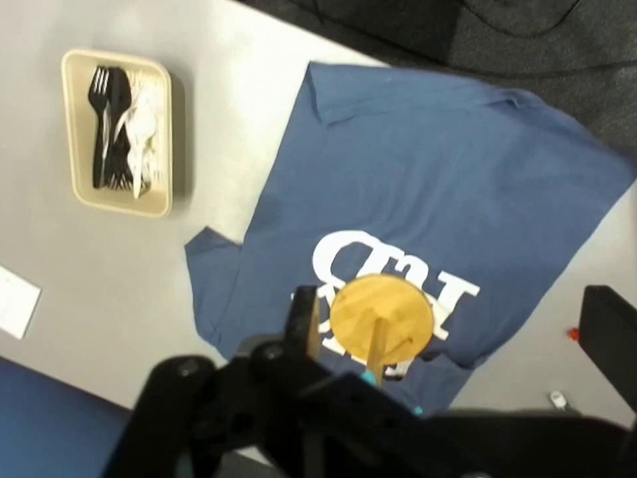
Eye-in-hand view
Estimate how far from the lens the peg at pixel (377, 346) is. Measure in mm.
689 mm
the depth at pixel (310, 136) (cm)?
68.1 cm
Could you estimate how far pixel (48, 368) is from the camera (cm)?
97.0 cm
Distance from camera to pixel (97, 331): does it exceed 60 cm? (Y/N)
Y
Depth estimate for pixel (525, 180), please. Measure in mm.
652 mm
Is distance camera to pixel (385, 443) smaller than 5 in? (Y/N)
Y
